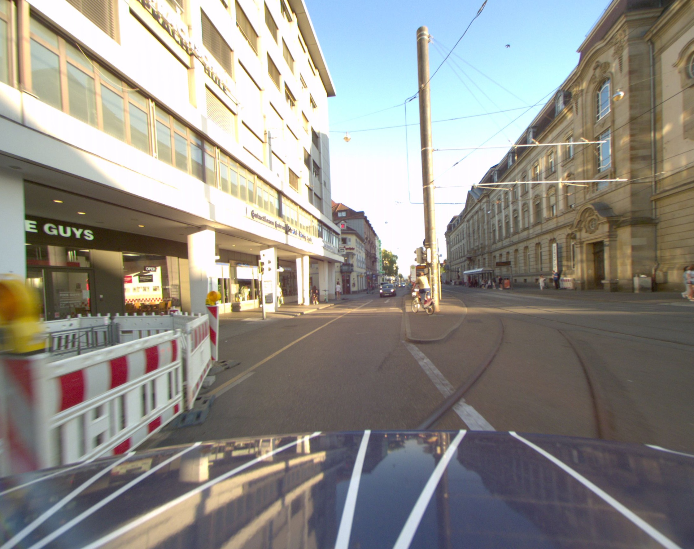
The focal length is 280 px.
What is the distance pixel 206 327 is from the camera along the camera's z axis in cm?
537

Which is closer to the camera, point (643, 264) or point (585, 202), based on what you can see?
point (643, 264)

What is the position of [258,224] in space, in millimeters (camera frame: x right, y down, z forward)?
(-4249, -2377, 14332)

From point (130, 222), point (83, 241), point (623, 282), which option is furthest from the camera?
point (623, 282)

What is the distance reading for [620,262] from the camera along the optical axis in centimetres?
1875

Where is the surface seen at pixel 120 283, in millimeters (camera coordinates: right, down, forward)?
(-9125, 417, 12195)

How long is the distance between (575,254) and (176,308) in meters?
31.1

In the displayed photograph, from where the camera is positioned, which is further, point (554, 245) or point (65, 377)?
point (554, 245)

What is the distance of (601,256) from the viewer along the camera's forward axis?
2125 cm

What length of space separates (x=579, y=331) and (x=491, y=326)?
2.32m

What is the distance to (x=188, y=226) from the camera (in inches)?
446

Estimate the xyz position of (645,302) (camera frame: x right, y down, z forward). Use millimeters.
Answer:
(13832, 1294, 11952)

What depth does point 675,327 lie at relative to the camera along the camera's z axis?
6992 millimetres

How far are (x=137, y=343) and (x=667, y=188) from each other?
90.5 feet

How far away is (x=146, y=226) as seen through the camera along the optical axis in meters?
11.2

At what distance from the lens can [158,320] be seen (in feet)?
45.7

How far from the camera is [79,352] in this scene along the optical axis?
6.96 m

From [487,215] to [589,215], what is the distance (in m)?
30.8

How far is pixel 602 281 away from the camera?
21219 millimetres

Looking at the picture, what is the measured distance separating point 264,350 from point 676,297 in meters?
18.4

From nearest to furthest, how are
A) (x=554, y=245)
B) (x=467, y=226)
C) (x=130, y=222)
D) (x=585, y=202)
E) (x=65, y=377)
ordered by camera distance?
(x=65, y=377), (x=130, y=222), (x=585, y=202), (x=554, y=245), (x=467, y=226)

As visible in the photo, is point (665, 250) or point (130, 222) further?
point (665, 250)

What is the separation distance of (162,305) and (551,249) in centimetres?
3536
